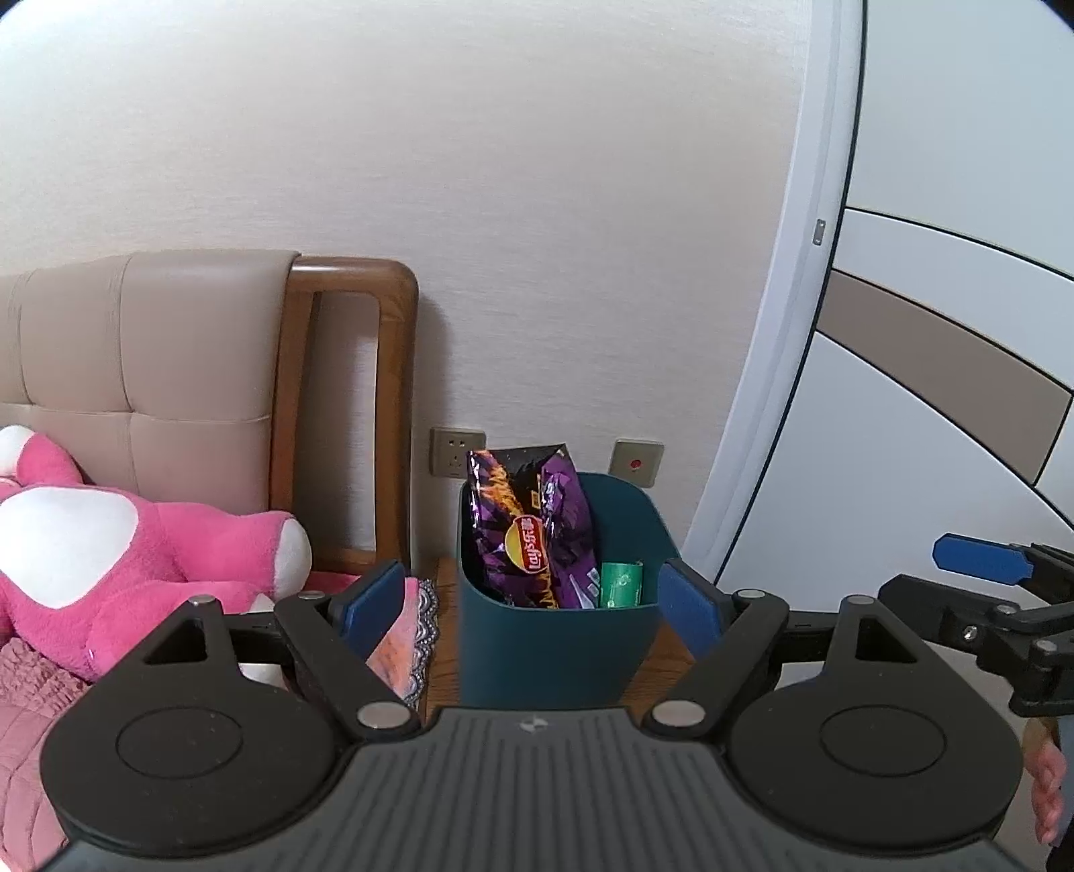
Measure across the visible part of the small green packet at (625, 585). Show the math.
Real span: about 4.6 cm
Edge pixels: (599, 584), (642, 586)
Span in the image = sqrt((642 - 599)^2 + (586 - 584)^2) = 43 px
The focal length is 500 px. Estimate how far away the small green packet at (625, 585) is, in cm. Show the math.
Distance from the camera = focal length * real span / span in the image = 500 * 4.6 / 43 = 53.5 cm
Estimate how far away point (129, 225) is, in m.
0.562
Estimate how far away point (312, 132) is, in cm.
54.5
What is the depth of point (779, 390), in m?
0.690
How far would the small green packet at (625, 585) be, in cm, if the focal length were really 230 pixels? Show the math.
Distance from the camera = focal length * real span / span in the image = 230 * 4.6 / 43 = 24.6 cm
